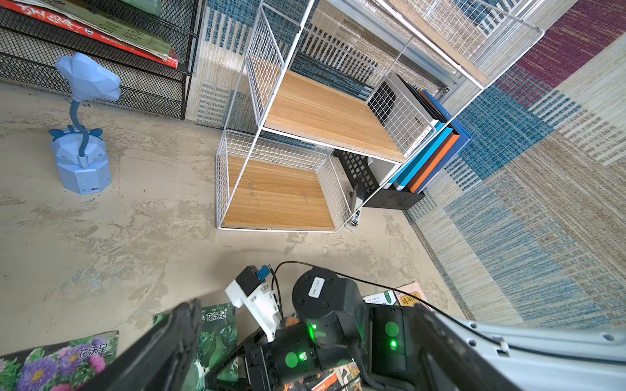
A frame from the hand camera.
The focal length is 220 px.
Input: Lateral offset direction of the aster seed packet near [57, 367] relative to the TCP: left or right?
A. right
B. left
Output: B
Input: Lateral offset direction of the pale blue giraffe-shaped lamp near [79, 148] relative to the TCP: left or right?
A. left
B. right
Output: A
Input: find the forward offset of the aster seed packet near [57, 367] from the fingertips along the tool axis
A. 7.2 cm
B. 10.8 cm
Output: A
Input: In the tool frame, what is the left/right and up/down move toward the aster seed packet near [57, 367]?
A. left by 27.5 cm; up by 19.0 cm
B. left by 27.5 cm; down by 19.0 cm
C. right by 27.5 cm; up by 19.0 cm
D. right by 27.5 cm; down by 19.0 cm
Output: B
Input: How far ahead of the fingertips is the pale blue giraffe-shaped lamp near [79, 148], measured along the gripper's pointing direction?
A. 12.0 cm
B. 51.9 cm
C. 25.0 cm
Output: C
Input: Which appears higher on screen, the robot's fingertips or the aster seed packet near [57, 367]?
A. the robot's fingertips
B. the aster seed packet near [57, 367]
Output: A
